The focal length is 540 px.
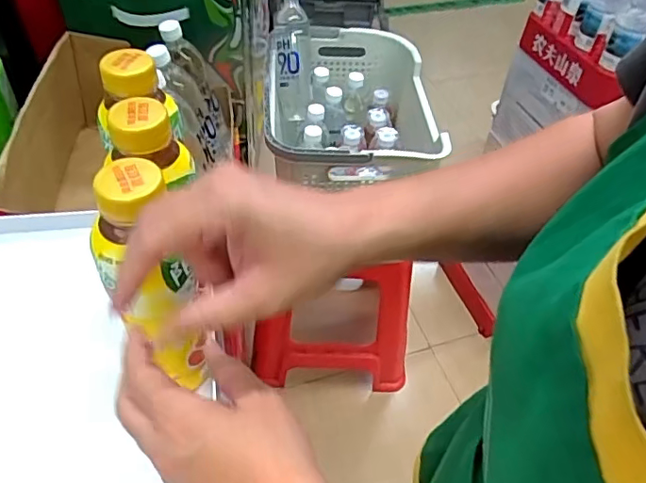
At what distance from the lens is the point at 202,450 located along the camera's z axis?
0.270 m

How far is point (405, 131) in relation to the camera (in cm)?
112.0

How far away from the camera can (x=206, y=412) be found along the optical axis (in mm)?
277

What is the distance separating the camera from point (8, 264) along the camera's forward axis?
561mm

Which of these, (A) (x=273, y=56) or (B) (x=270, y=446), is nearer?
(B) (x=270, y=446)

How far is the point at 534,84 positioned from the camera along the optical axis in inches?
43.00

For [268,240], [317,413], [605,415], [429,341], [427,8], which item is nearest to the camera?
[605,415]

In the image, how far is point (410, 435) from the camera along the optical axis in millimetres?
1298

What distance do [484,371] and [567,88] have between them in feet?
2.470

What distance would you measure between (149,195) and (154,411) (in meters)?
0.118

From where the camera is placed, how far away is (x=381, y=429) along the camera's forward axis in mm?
1284

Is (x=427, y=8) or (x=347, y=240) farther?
(x=427, y=8)

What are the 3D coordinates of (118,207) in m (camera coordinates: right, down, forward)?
(-0.117, -0.020, 0.307)

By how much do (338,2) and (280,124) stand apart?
134.2 centimetres

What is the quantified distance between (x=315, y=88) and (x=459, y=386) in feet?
2.820

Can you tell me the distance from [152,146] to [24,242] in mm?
295

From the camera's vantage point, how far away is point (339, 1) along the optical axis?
2170 millimetres

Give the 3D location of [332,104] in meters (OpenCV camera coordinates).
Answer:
(0.018, -0.260, 1.017)

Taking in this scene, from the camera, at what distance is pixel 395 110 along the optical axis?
3.598 feet

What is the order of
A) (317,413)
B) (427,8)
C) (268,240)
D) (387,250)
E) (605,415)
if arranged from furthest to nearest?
(427,8) → (317,413) → (387,250) → (268,240) → (605,415)

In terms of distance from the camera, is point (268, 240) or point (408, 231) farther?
point (408, 231)

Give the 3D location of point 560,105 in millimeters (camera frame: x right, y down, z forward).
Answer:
(461, -264, 1043)

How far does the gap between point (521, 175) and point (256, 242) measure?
0.563 ft
